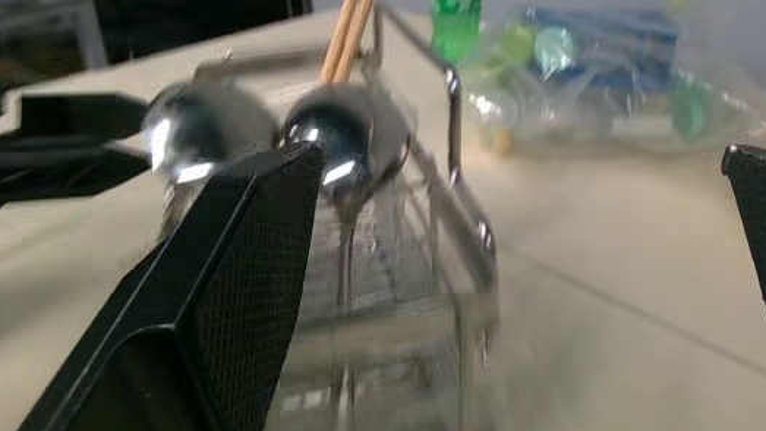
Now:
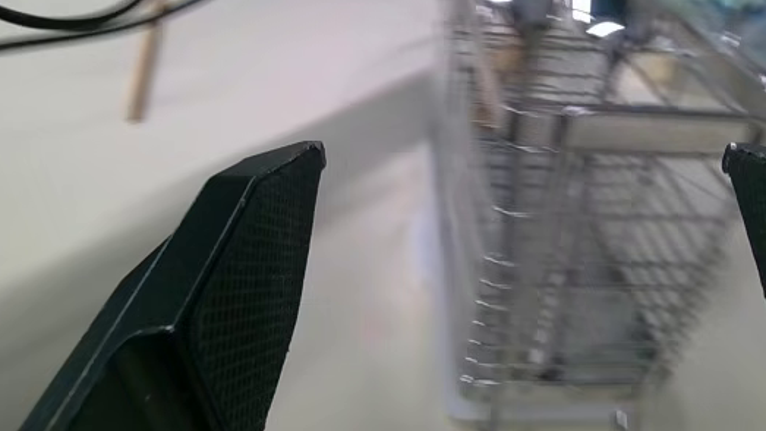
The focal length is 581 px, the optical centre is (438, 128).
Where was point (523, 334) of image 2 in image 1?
out of view
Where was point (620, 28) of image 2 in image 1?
[362, 166]
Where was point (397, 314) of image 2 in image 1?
out of view
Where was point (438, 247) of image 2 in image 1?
hidden
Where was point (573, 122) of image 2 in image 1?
hidden
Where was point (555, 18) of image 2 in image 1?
hidden
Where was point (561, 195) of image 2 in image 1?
out of view
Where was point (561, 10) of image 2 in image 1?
hidden
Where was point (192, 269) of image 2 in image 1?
on the gripper
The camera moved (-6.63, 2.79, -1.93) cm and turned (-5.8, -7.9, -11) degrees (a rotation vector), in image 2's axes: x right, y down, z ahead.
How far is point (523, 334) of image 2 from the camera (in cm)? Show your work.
Same point in image 1: out of view, so can't triangulate
Depth ~ 19.6 cm
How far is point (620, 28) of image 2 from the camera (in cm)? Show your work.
Same point in image 1: (362, 166)
Lens distortion: small
Corrected for the turn = (362, 166) rotated by (5.8, 7.9, 11) degrees = (442, 100)
Shift in x = 442 - 620 = -178 px
Pixels from centre = 442 - 438 = 4 px
Depth = (focal length * move right - pixels from centre * move ahead) / shift = (581 * (-6.63) - 4 * (-1.93)) / (-178) = (-3852.03 - (-7.72)) / (-178) = -3844.31 / (-178) = 21.6 cm
